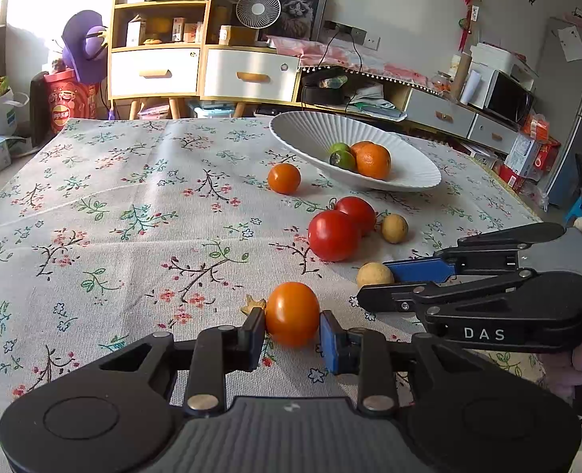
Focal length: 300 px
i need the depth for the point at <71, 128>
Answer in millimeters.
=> About 347 millimeters.
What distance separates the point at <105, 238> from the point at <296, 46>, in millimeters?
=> About 1122 millimeters.
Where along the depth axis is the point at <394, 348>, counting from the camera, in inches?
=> About 3.6 inches.
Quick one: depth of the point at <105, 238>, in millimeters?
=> About 196 millimeters.
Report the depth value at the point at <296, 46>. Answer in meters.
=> About 1.009 meters.
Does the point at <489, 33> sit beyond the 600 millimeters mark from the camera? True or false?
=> True.
